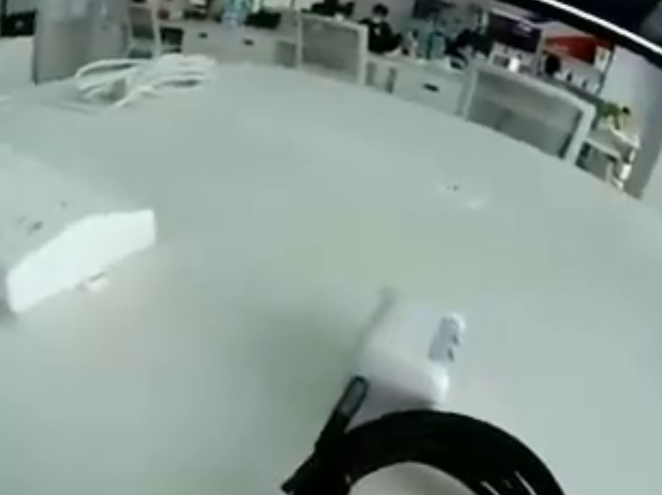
For this image, determine the depth of the surface at <554, 247>. (Unit: inches)
Answer:
17.7 inches
Which lies at the greater depth: the surface at <159, 290> or the surface at <563, 52>?
Answer:
the surface at <563, 52>
what is distance of the surface at <332, 117> to the camera
(Unit: inches)
Answer:
26.0 inches
What is the distance between the camera and the surface at <654, 357>? (Unit: inches)
Answer:
12.6 inches
How long would a straight line from the surface at <111, 128> to the surface at <332, 117> be? (Unit: inches)
Answer:
12.4 inches
Range to the surface at <111, 128>? (Unit: inches)
Answer:
18.9 inches
Quick sanity check: the surface at <308, 50> more than 40 inches out from the camera? Answer yes or no.
Answer:
yes
Please compute the straight-line distance between the surface at <563, 52> and the surface at <554, 247>. (Unit: inches)
Answer:
203.7 inches
